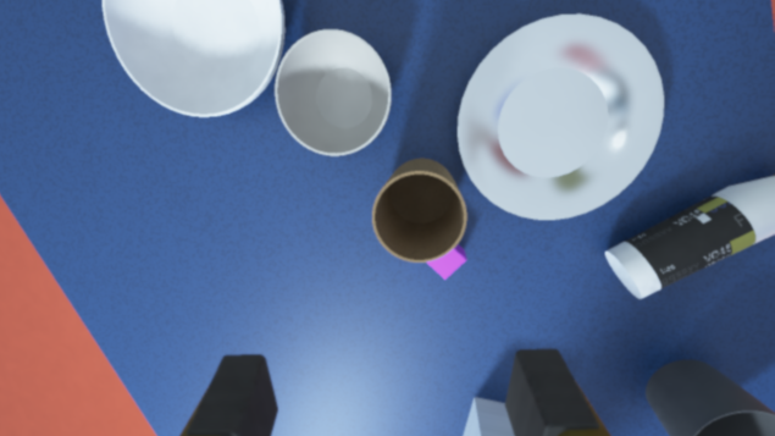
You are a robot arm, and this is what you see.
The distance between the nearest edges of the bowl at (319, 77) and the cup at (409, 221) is 2.8 cm.
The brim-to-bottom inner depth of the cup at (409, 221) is 8.7 cm.
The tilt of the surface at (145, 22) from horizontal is 37°.
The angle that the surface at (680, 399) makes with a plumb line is 4°.
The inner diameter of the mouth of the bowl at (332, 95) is 8.0 cm.
